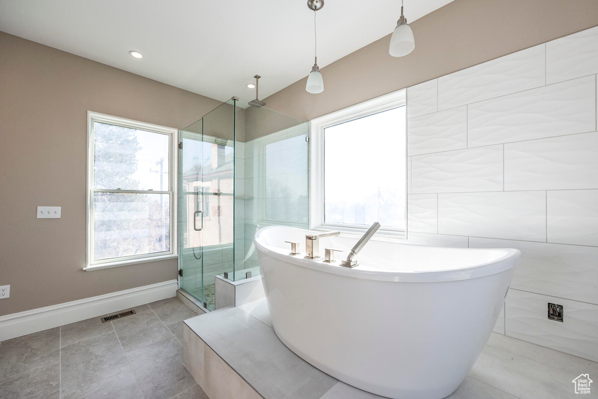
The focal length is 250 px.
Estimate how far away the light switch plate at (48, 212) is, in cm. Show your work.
Edges: (36, 212), (60, 212)
Real size ≈ 21.6 cm
Size in pixels = 60 − 36 = 24 px
Distance = focal length × real size / size in pixels = 250 × 21.6 / 24 = 225.0 cm
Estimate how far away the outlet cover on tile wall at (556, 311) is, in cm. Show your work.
Edges: (555, 303), (555, 321)
Real size ≈ 9.7 cm
Size in pixels = 321 − 303 = 18 px
Distance = focal length × real size / size in pixels = 250 × 9.7 / 18 = 134.7 cm
